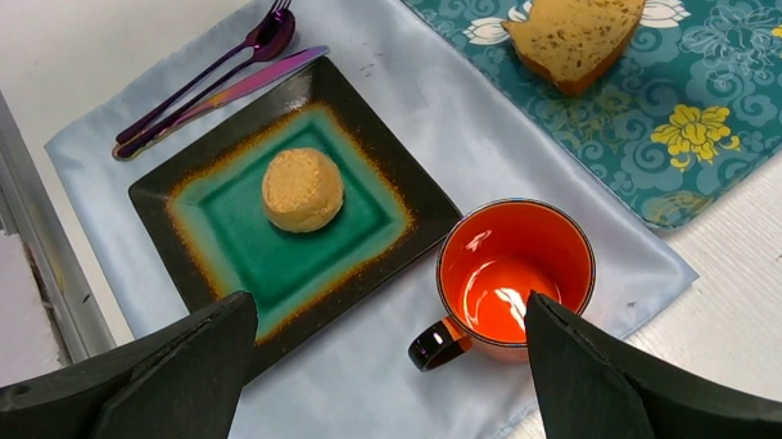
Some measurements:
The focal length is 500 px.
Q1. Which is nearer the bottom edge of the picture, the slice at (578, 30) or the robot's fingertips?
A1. The robot's fingertips are nearer the bottom of the picture than the slice at (578, 30).

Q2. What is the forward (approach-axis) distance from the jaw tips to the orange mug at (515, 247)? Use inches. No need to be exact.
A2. About 5 inches along the axis.

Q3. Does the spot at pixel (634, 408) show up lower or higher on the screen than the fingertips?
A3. In the photo, the spot at pixel (634, 408) appears lower than the fingertips.

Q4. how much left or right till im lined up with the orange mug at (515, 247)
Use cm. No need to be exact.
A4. Should be 8 centimeters to the right.

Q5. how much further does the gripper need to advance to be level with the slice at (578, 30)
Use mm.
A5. 309 millimeters along the approach axis.

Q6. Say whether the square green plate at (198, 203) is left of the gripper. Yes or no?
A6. yes

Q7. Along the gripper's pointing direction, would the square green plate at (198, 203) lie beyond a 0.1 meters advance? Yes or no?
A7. yes

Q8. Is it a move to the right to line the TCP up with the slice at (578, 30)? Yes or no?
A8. yes

